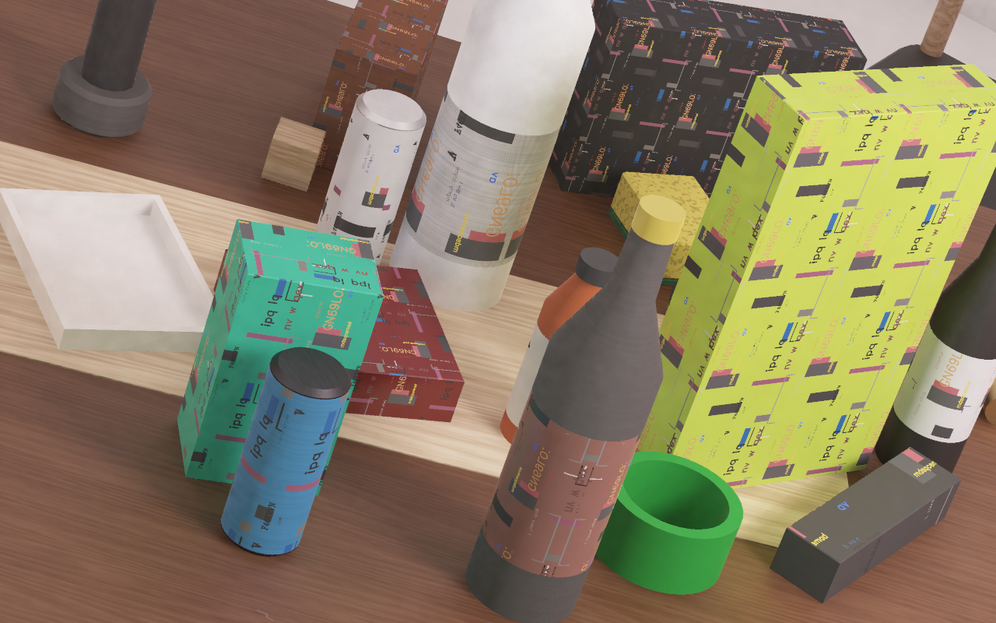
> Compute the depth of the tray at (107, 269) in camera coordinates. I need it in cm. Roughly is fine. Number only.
237
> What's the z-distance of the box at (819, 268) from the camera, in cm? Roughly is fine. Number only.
228
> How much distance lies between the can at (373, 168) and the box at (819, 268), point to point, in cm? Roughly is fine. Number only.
35
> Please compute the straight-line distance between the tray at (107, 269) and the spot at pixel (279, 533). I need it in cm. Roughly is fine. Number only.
32
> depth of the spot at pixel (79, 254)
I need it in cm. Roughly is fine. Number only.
238
